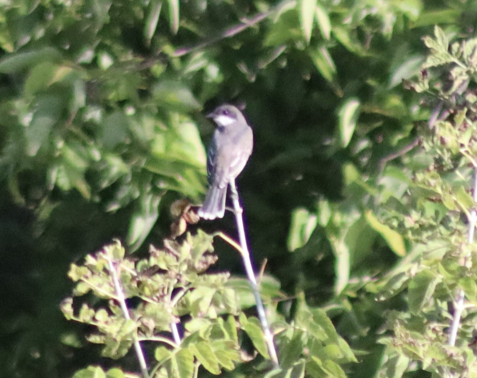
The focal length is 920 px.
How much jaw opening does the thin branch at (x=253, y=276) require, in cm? I'd put it at 1.1cm.
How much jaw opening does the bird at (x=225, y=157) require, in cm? I'd put it at 7.2cm.
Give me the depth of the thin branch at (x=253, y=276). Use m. I'd say 1.326m.
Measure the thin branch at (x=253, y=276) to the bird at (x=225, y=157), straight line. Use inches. That's roughly 14.7in.
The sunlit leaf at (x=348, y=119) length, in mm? Estimated 79mm.
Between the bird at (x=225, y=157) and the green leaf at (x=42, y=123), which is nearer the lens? The closer one is the green leaf.
